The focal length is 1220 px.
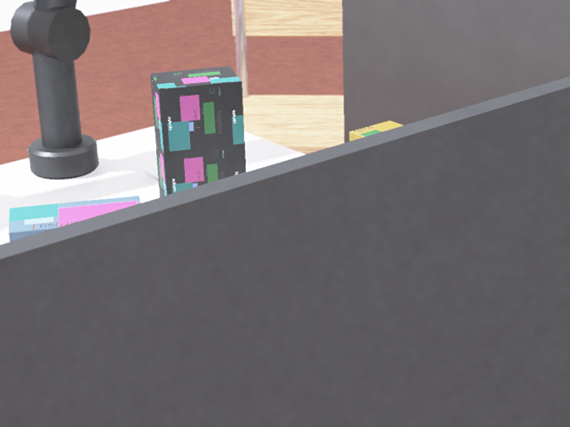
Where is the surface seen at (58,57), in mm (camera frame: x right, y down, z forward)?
(-267, -185, 1446)

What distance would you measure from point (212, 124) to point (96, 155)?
0.279 meters

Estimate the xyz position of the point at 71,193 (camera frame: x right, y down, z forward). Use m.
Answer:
(-0.254, -0.024, 1.456)

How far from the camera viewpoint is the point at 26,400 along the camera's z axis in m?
0.739

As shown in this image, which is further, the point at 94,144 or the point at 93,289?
the point at 94,144

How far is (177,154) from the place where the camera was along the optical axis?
1.297m

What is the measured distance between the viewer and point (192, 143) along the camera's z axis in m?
1.296

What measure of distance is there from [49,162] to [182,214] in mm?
752

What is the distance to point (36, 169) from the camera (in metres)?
1.504

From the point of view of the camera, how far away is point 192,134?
4.241 ft

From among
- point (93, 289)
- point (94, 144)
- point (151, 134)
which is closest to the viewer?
point (93, 289)

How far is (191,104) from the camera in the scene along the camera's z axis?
128.1 centimetres

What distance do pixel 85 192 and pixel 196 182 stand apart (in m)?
0.203

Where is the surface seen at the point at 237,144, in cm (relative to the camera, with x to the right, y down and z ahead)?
(-5.1, -7.4, 130.9)

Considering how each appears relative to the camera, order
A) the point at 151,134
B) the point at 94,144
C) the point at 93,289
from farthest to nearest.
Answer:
the point at 151,134, the point at 94,144, the point at 93,289

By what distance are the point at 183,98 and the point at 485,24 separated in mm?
541

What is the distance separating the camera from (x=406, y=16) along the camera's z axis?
175.7 cm

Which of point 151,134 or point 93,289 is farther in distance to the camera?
point 151,134

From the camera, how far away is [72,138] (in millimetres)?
1504

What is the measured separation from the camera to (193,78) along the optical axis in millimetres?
1299

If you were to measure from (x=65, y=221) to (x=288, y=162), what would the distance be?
1.344 ft

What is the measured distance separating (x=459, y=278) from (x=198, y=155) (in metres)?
0.422
